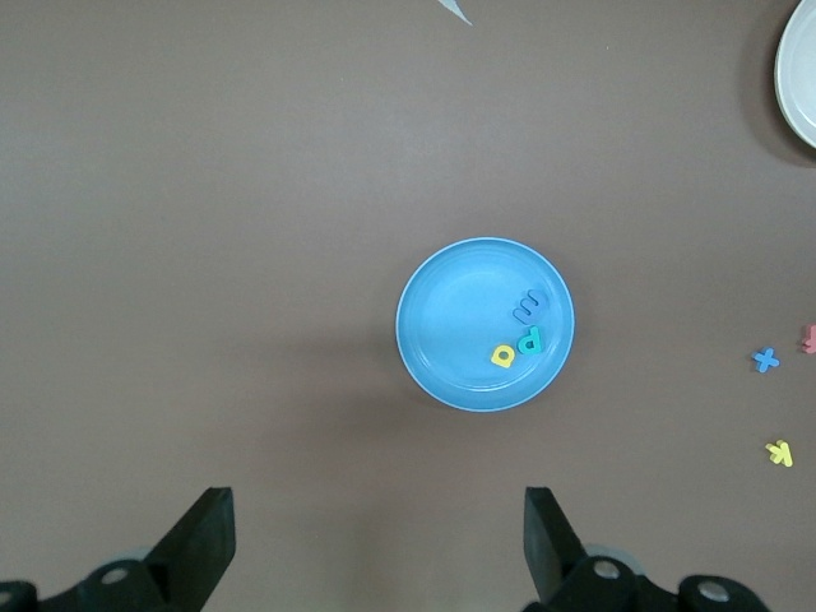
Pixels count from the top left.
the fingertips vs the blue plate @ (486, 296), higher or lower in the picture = lower
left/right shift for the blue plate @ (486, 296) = right 94 mm
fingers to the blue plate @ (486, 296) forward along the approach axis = 400 mm
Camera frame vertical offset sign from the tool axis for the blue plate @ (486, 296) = up
